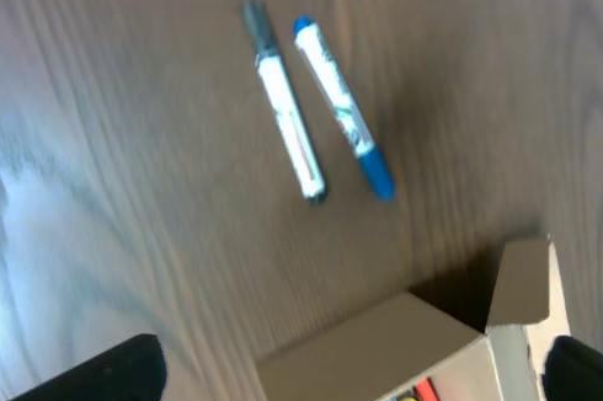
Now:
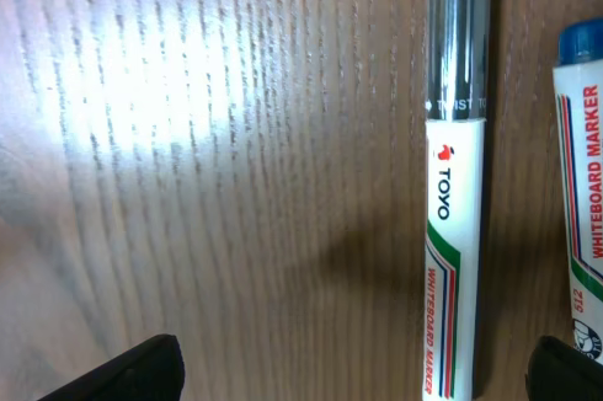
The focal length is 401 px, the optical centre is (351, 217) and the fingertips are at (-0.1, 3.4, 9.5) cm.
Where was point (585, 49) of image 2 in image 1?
[302, 25]
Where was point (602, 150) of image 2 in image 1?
[322, 55]
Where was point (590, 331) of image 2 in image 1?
[353, 129]
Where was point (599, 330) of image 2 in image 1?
[355, 127]
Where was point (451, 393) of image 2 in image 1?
[313, 175]
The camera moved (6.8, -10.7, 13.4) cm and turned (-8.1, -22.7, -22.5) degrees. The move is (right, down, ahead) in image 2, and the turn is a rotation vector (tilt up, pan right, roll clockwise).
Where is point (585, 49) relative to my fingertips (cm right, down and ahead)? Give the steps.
Same point in image 1: (302, 25)
Lens distortion: small
With the camera's turn undone = (302, 25) rotated by (8.1, 22.7, 22.5) degrees = (568, -38)
Shift in y = -38 - 49 = -87 px
Pixels from centre = -38 - 217 = -255 px
Depth = (focal length × move down - pixels from centre × move ahead) / shift = (401 × (-10.7) - (-255) × 13.4) / (-87) = (-4290.7 - (-3417)) / (-87) = -873.7 / (-87) = 10.0 cm
Right of the camera = (x - centre x) × depth / focal length = (585 - 351) × 10.0 / 401 = 5.8 cm
Down from the camera = (y - centre y) × depth / focal length = (49 - 217) × 10.0 / 401 = -4.2 cm
Offset = (right, down, depth) - fingertips = (5.8, -4.2, 10.0) - (-0.1, 3.4, 9.5) = (5.9, -7.6, 0.5) cm
If I closed now, would that point be between the fingertips? no
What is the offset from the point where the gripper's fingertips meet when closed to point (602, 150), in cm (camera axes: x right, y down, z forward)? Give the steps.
Same point in image 1: (322, 55)
Lens distortion: small
With the camera's turn undone = (322, 55) rotated by (8.1, 22.7, 22.5) degrees = (576, 3)
Shift in y = 3 - 150 = -147 px
Pixels from centre = 3 - 217 = -214 px
Depth = (focal length × move down - pixels from centre × move ahead) / shift = (401 × (-10.7) - (-214) × 13.4) / (-147) = (-4290.7 - (-2867.6)) / (-147) = -1423.1 / (-147) = 9.7 cm
Right of the camera = (x - centre x) × depth / focal length = (602 - 351) × 9.7 / 401 = 6.1 cm
Down from the camera = (y - centre y) × depth / focal length = (150 - 217) × 9.7 / 401 = -1.6 cm
Offset = (right, down, depth) - fingertips = (6.1, -1.6, 9.7) - (-0.1, 3.4, 9.5) = (6.2, -5.0, 0.2) cm
If I closed now, would that point be between the fingertips? no
